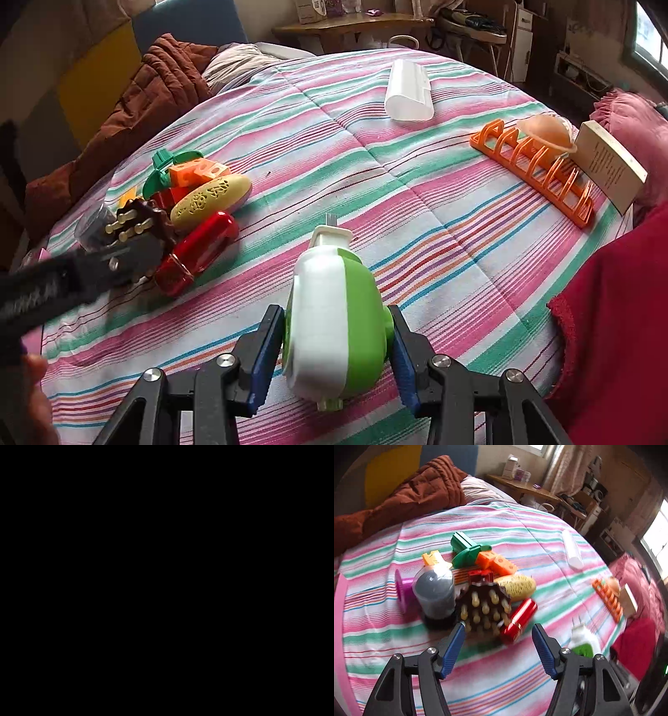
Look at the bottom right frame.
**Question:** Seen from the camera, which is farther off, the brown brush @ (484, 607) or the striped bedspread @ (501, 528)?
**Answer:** the striped bedspread

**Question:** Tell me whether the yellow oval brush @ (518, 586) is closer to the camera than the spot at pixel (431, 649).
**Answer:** nope

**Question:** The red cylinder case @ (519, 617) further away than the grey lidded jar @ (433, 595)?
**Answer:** yep

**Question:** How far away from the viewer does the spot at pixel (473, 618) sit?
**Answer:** about 12.5 centimeters

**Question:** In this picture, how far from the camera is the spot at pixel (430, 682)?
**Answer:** about 4.6 centimeters

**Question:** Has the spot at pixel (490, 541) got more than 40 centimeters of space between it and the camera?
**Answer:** nope

